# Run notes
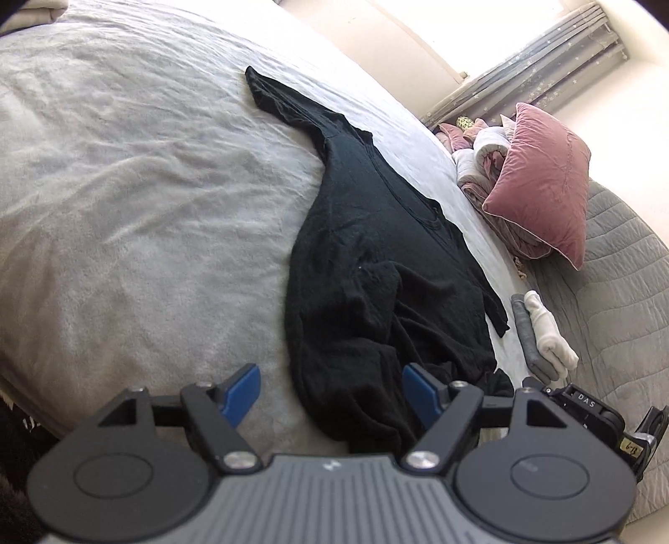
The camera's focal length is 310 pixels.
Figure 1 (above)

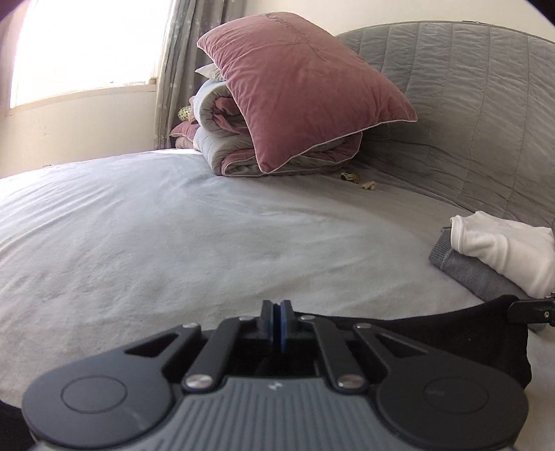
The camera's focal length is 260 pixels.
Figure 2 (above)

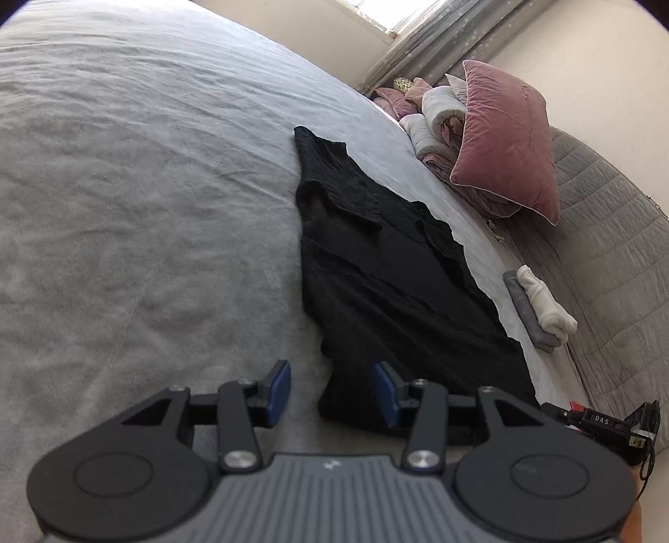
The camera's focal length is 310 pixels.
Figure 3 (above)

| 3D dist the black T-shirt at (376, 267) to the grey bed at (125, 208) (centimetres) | 22.1 |
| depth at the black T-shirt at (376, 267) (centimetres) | 29.6 |
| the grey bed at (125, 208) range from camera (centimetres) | 15.1 |
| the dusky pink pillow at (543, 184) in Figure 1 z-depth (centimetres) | 81.6 |
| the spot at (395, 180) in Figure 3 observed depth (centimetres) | 57.3 |
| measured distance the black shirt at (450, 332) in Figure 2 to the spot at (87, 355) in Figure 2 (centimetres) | 25.8 |
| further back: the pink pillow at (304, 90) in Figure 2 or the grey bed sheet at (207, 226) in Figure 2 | pink pillow |
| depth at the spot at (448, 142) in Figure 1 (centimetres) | 186.6 |
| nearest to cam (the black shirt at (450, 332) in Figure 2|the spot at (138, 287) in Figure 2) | black shirt at (450, 332) in Figure 2 |
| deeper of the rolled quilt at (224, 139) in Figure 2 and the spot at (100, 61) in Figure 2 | spot at (100, 61) in Figure 2 |
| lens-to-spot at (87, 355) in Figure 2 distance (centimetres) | 13.7 |
